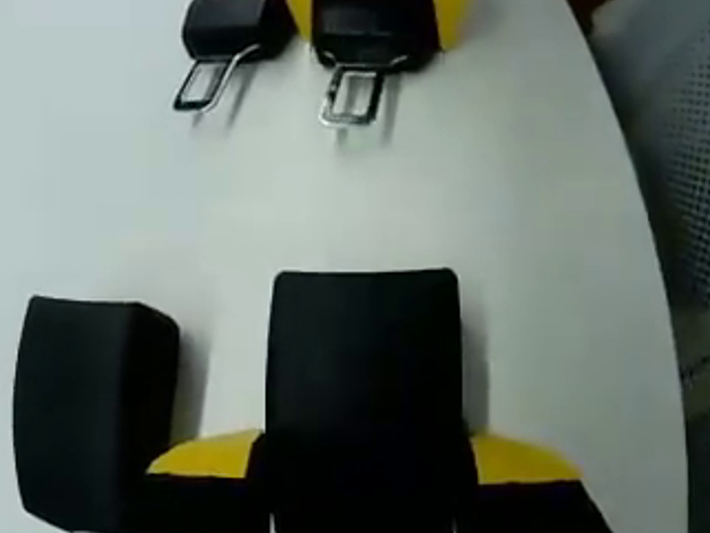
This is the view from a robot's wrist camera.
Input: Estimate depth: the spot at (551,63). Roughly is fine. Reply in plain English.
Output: Looks like 8 inches.
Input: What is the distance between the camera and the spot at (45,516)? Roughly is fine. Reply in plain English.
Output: Around 4 inches.
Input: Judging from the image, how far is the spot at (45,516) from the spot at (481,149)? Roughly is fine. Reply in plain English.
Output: Close to 8 inches.
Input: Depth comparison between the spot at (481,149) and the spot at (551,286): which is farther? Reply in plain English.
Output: Looks like the spot at (481,149).
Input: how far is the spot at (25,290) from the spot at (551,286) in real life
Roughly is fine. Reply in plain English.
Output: I'd say 8 inches.
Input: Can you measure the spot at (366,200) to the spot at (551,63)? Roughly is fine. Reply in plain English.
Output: Roughly 5 inches in a straight line.
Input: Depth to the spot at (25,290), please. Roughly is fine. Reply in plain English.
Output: Roughly 7 inches from the viewpoint.
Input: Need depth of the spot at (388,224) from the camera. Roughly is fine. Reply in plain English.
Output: It's 7 inches away.
